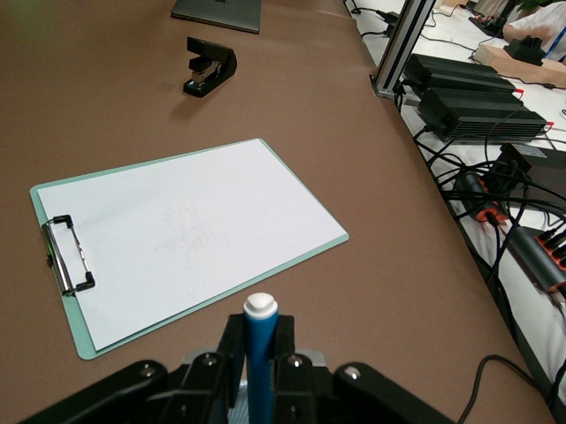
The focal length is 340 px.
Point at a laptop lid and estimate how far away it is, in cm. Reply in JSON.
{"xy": [240, 15], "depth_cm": 87.5}
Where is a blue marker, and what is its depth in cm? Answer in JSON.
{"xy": [260, 306], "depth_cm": 14.2}
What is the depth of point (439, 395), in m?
0.32
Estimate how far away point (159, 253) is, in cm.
35.9
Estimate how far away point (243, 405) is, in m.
0.22
